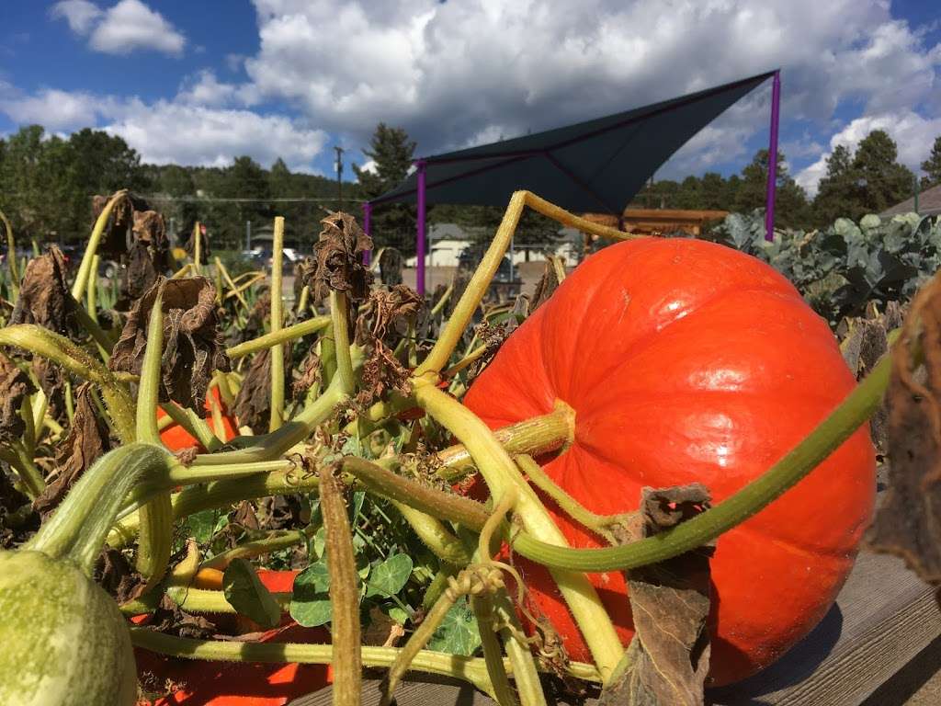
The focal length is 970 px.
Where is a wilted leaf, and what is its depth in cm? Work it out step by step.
Location: (76, 449)
Opposite edges: (43, 516), (93, 388)
Span in the image = sqrt((93 - 43)^2 + (516 - 388)^2) = 137 px
Actual span ≈ 11.2 cm
Depth = focal length * actual span / span in the image = 970 * 11.2 / 137 = 79.3 cm
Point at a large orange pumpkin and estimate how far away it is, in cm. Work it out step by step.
Location: (695, 419)
Opposite edges: (589, 261), (811, 626)
Span in the image = sqrt((811 - 589)^2 + (626 - 261)^2) = 427 px
Actual span ≈ 33.4 cm
Depth = focal length * actual span / span in the image = 970 * 33.4 / 427 = 75.9 cm
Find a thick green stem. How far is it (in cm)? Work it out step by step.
Location: (731, 505)
Opposite edges: (552, 566), (889, 378)
Span in the image = sqrt((889 - 552)^2 + (566 - 378)^2) = 386 px
Actual span ≈ 25.7 cm
Depth = focal length * actual span / span in the image = 970 * 25.7 / 386 = 64.6 cm
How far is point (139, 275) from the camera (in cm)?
99.4
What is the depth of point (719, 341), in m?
0.757
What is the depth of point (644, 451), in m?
0.747
